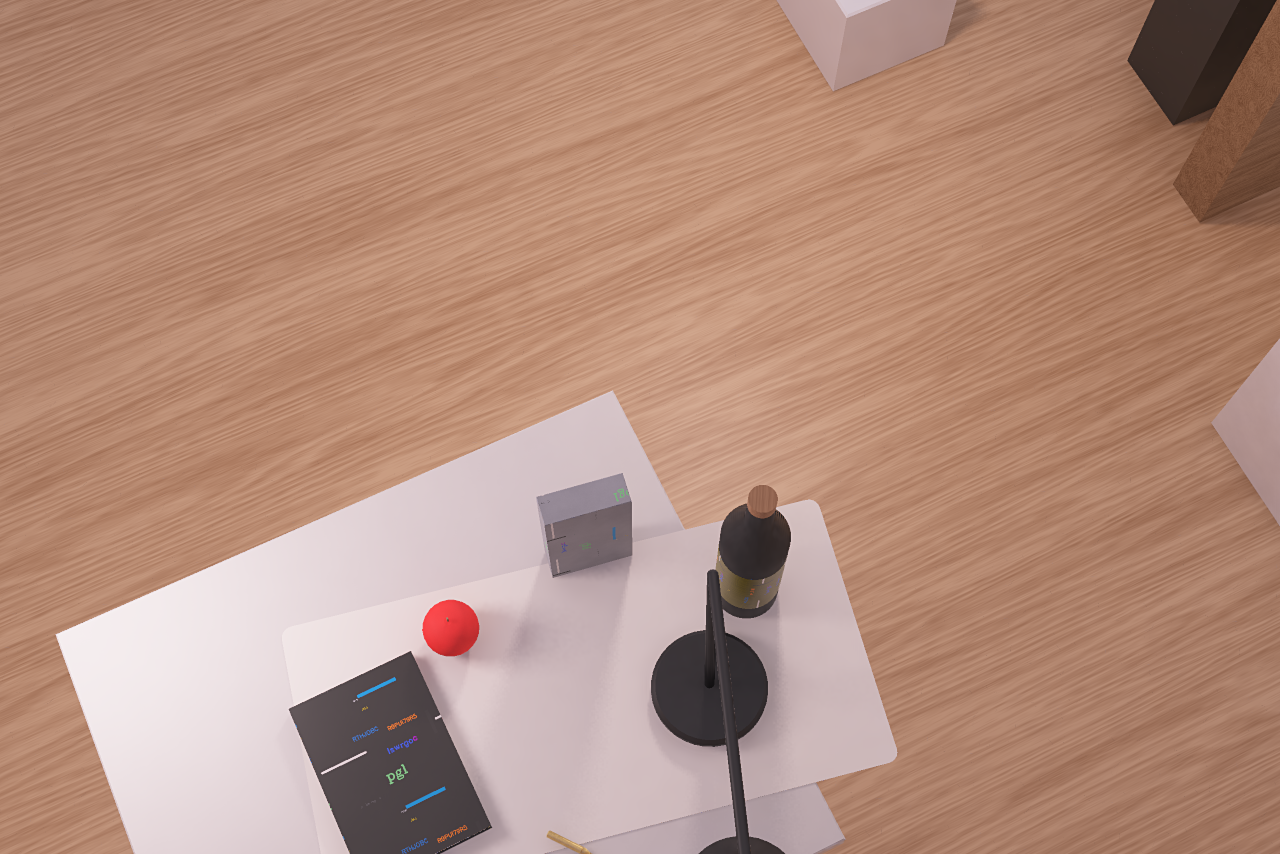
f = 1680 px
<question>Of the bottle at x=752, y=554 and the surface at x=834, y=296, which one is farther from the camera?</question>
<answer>surface at x=834, y=296</answer>
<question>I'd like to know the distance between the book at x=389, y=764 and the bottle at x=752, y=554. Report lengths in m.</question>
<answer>0.5</answer>
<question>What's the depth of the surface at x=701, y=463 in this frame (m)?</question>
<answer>2.9</answer>
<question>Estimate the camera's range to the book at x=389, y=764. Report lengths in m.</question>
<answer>1.9</answer>
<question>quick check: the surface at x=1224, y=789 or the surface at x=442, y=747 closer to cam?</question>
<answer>surface at x=442, y=747</answer>
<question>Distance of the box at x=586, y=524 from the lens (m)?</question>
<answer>1.8</answer>
